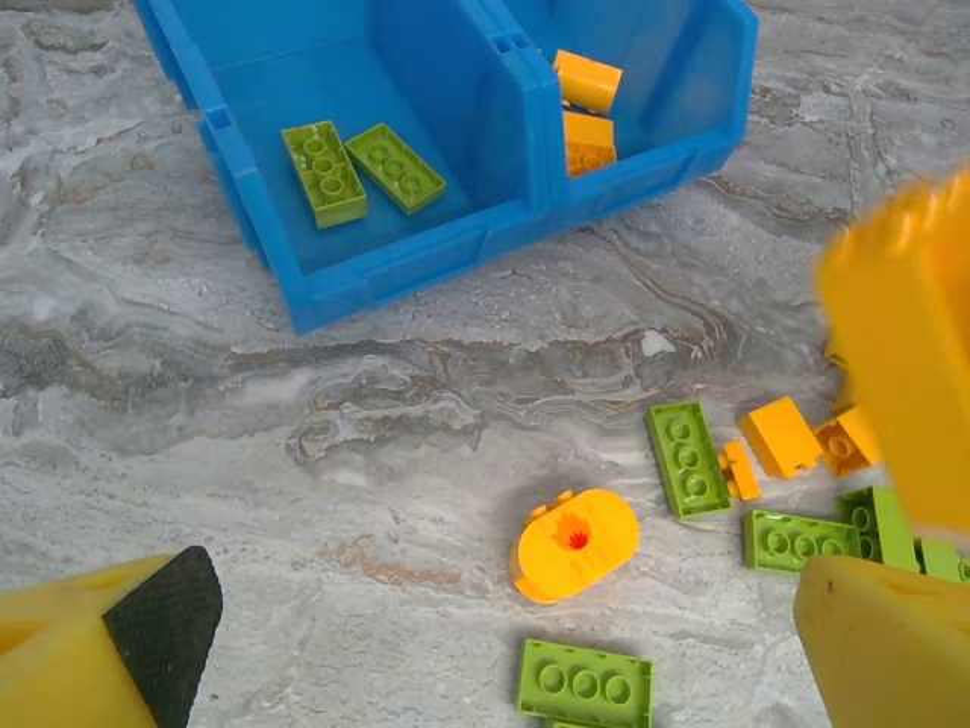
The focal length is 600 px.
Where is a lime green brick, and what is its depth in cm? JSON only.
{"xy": [782, 542], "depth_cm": 32.4}
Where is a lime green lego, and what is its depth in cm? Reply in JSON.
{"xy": [379, 150], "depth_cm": 38.5}
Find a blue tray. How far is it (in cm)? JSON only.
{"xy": [456, 75], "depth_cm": 33.7}
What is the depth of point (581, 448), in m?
0.338
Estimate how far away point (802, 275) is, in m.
0.415
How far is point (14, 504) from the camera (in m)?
0.282
